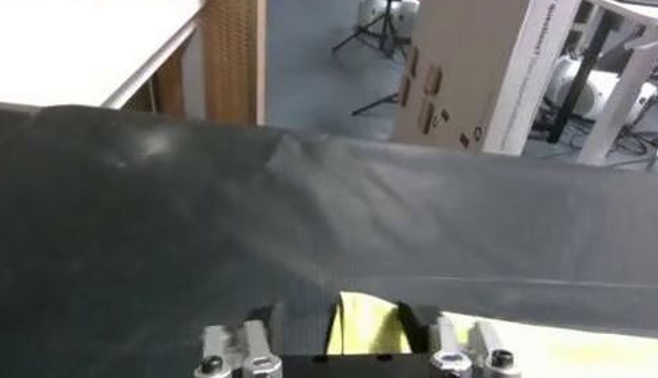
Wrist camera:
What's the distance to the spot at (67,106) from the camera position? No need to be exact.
0.38 m.
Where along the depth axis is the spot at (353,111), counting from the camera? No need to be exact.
2.38 m.
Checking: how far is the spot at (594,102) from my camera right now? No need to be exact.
2.44 m.
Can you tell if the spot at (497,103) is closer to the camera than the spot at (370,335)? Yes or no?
No.
